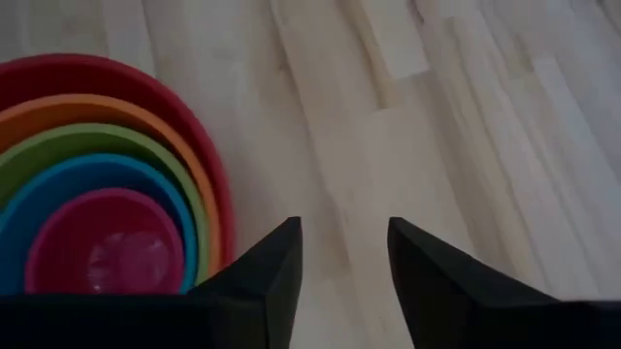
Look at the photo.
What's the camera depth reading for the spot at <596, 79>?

about 30.4 cm

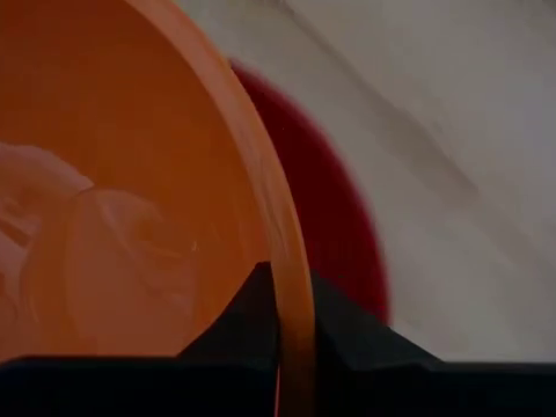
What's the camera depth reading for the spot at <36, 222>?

about 13.2 cm

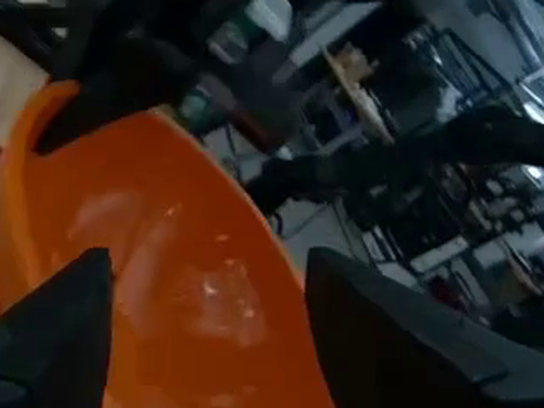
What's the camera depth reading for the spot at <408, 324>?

about 7.8 cm

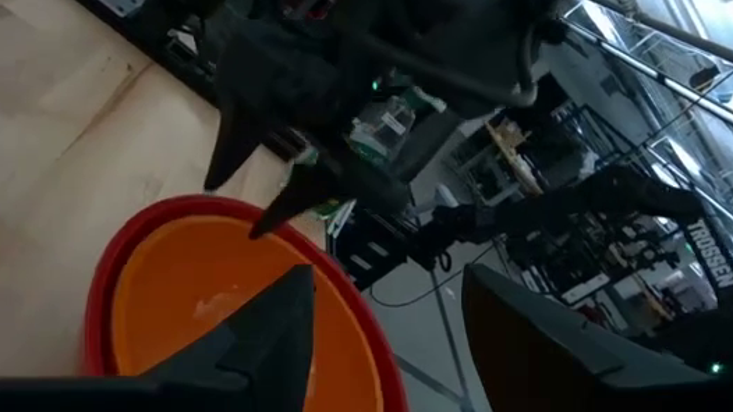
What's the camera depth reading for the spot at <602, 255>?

about 398.5 cm

